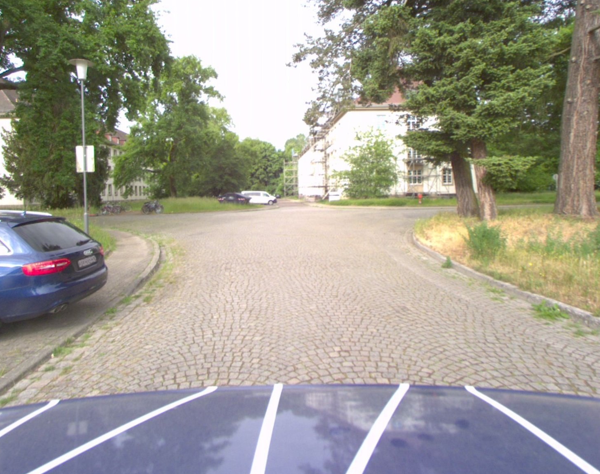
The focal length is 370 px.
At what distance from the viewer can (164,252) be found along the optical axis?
37.6 feet

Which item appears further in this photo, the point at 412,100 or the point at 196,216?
the point at 196,216

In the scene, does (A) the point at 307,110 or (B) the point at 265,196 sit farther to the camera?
(B) the point at 265,196

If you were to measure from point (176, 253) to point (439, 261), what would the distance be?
7.31 meters

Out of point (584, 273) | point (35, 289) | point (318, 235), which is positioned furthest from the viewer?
point (318, 235)

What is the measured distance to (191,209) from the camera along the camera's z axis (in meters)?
34.0

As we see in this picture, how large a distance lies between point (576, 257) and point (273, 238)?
889cm

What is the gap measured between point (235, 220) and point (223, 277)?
15.4 m

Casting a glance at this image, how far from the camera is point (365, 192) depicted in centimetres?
4061

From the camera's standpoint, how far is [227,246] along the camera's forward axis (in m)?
11.9

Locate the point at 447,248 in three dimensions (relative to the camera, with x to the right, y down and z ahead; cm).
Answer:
(383, 25, 1012)

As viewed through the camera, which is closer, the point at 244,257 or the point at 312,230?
the point at 244,257

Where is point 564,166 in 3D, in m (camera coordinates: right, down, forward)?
(8.26, -2.26, 12.05)

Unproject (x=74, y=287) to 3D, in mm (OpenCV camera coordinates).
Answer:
(-2838, 627, 4604)

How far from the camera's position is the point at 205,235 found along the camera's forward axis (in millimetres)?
15259

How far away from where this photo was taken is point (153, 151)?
1977 inches

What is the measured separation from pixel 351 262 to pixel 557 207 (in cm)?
802

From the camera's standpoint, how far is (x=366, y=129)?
4621cm

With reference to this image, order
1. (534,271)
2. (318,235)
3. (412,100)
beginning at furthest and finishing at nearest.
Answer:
(318,235), (412,100), (534,271)

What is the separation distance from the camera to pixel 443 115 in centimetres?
1156

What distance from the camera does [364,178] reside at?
40.1 m

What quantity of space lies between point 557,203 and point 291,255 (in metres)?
8.99

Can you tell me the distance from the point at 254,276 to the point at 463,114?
28.2 ft
